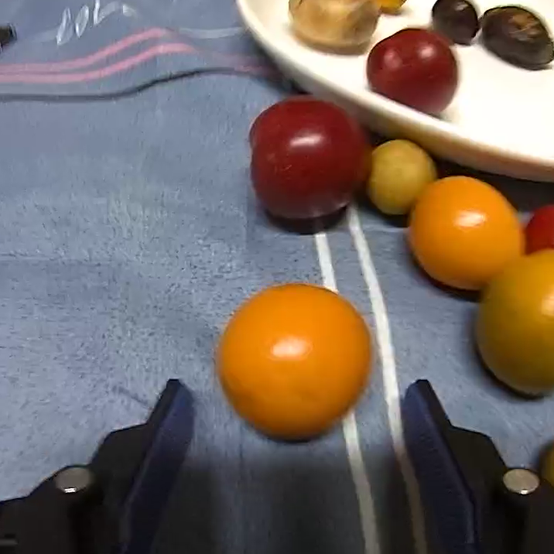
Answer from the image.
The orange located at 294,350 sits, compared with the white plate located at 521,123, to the left in the photo.
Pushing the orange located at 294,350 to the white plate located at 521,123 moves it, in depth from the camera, farther
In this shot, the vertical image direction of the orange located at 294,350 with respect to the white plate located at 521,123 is down.
